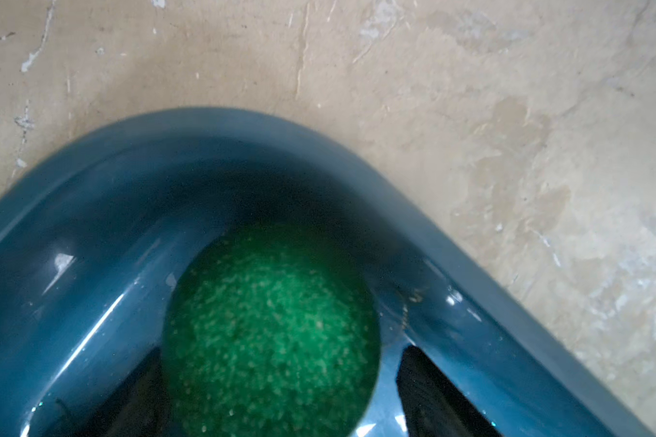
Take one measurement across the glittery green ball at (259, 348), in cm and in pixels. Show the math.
Actual span ≈ 5.9 cm
Endpoints: (163, 348), (379, 348)
Span in pixels = 379 - 163 = 216 px
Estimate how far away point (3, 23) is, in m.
0.125
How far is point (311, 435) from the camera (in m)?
0.079
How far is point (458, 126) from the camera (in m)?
0.130
